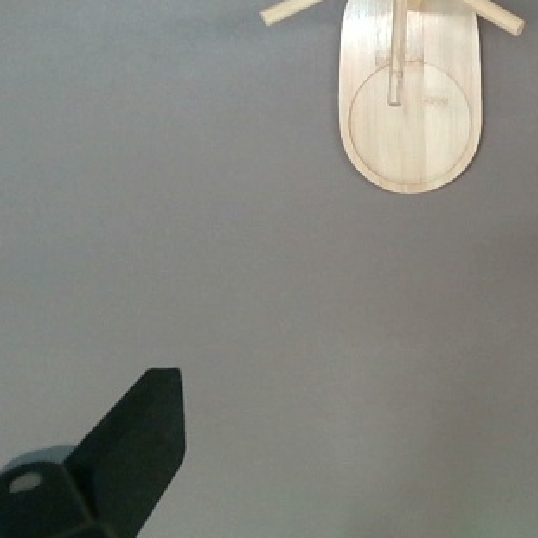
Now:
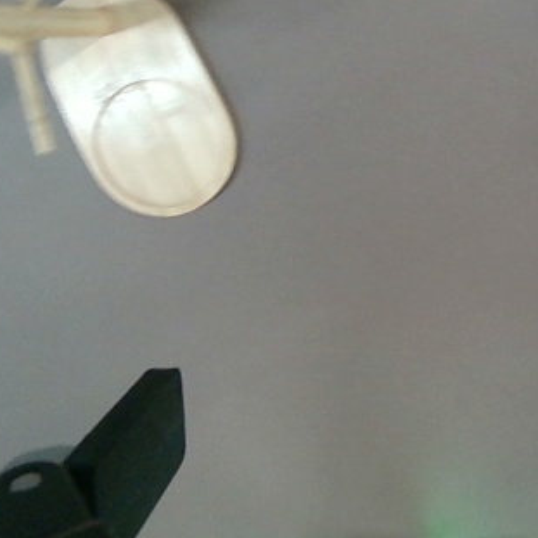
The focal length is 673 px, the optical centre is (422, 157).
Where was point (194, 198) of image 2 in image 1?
[417, 182]
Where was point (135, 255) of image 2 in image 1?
[336, 209]
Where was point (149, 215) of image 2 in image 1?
[370, 181]
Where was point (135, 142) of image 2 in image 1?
[389, 112]
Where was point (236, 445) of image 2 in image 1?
[339, 418]
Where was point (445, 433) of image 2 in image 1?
[531, 485]
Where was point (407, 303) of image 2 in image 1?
out of view
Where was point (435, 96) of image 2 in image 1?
out of view
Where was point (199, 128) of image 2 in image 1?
[451, 124]
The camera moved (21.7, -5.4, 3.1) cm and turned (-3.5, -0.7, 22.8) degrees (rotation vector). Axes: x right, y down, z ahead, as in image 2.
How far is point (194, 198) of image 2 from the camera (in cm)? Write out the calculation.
In image 1: (417, 182)
Lens distortion: small
With the camera's turn undone = (417, 182) rotated by (3.5, 0.7, -22.8) degrees = (427, 140)
Disparity in x = 427 − 194 = 233 px
Pixels from centre = 427 − 422 = 5 px
Depth = (focal length × move right − pixels from centre × move ahead) / disparity = (673 × 21.7 − 5 × 3.1) / 233 = (14604.1 − 15.5) / 233 = 14588.6 / 233 = 62.6 cm
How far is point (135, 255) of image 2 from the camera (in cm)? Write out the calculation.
In image 1: (336, 209)
Lens distortion: small
With the camera's turn undone = (336, 209) rotated by (3.5, 0.7, -22.8) degrees = (363, 196)
Disparity in x = 363 − 135 = 228 px
Pixels from centre = 363 − 422 = -59 px
Depth = (focal length × move right − pixels from centre × move ahead) / disparity = (673 × 21.7 − (-59) × 3.1) / 228 = (14604.1 − (-182.9)) / 228 = 14787 / 228 = 64.9 cm
